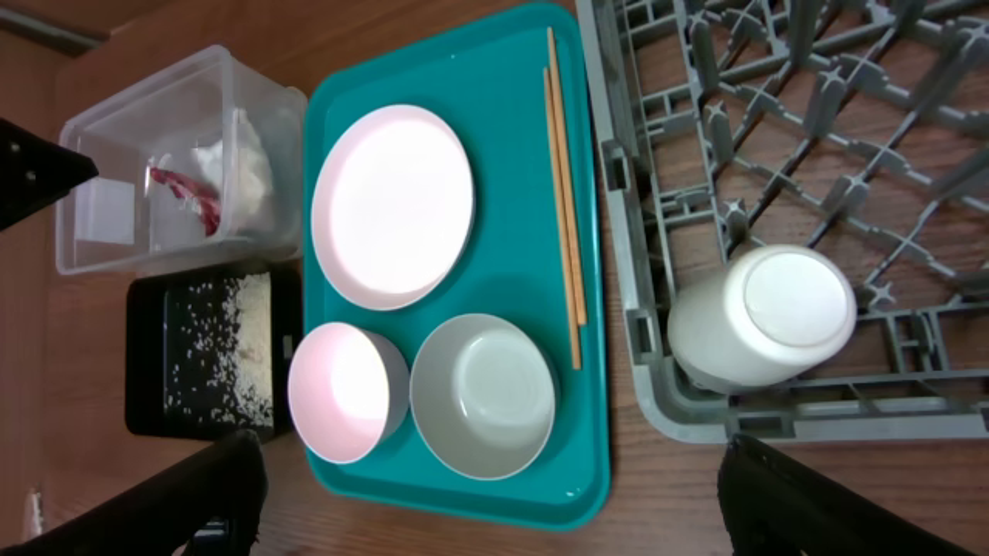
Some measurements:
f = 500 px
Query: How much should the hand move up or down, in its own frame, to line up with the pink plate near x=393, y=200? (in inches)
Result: down: 2.3 in
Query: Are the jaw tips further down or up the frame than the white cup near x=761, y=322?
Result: down
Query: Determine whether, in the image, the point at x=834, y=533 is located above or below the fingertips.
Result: below
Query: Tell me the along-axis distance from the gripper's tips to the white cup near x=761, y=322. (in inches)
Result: approximately 4.8 in
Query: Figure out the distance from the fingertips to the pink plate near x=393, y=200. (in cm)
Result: approximately 39.8 cm
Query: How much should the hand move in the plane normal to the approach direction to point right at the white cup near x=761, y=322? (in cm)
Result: right: 11.9 cm, down: 3.9 cm
